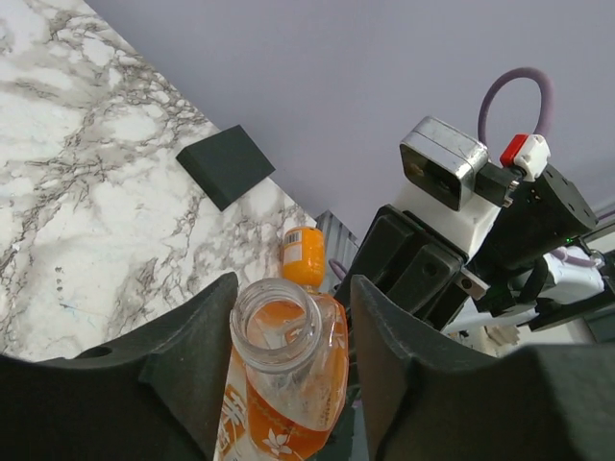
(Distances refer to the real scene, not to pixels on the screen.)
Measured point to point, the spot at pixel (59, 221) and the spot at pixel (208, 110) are 14 in apart.
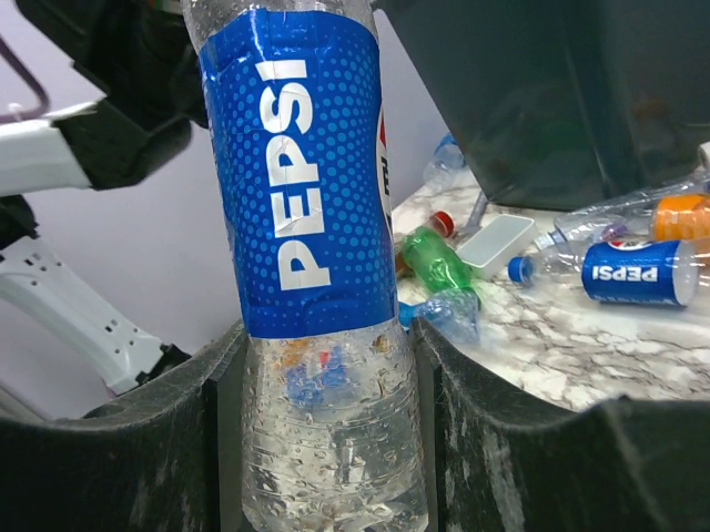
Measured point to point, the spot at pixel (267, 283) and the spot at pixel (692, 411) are 3 in apart.
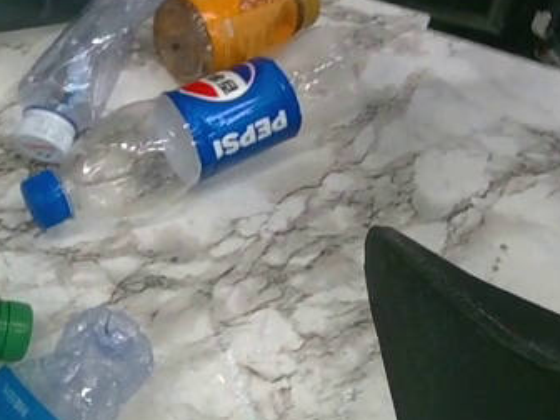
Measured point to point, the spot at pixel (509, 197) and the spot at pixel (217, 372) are 10 in apart.
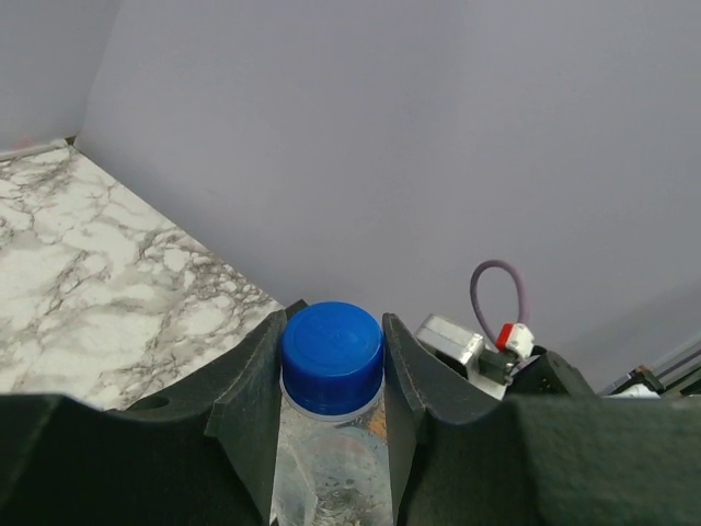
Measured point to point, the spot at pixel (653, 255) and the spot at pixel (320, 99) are 22 in apart.
